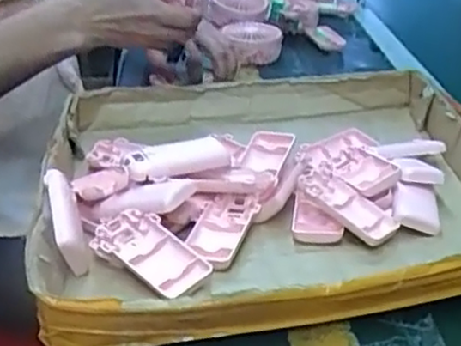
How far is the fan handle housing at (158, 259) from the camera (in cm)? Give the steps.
Edges: (104, 221), (201, 282)
Actual size ≈ 8.9 cm
Size in the image = sqrt((201 - 104)^2 + (282 - 221)^2) = 115 px
Focal length ≈ 670 px
Depth = focal length * actual size / size in the image = 670 * 8.9 / 115 = 51.9 cm
